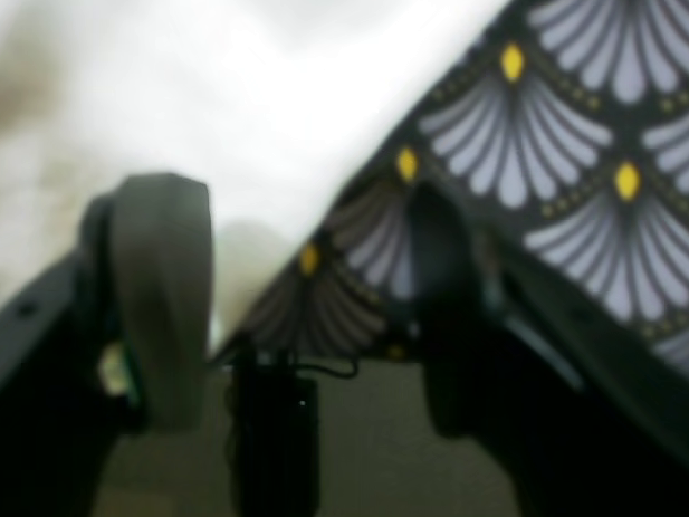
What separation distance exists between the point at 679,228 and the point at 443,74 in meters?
0.05

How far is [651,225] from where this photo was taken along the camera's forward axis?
11.0cm

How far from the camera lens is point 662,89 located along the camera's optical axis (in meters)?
0.11

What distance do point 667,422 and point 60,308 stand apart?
0.07 metres

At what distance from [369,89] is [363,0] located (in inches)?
0.68

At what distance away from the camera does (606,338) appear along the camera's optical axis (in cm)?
7.5

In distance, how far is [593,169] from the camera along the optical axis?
0.11 meters

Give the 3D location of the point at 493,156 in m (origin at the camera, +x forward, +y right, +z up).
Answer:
(0.113, 0.027, 0.018)

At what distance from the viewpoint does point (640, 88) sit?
10.8 centimetres

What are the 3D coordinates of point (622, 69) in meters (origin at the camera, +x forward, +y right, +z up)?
(0.109, 0.048, 0.032)

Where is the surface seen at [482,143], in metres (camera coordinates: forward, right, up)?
(0.113, 0.025, 0.021)

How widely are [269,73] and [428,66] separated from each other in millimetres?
29

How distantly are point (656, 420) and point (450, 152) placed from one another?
6.3 centimetres

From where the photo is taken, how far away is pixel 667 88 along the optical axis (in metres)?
0.11

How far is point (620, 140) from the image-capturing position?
0.11 m

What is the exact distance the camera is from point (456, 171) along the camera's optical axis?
0.11m

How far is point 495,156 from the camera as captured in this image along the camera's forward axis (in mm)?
113

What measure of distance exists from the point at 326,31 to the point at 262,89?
0.71 inches
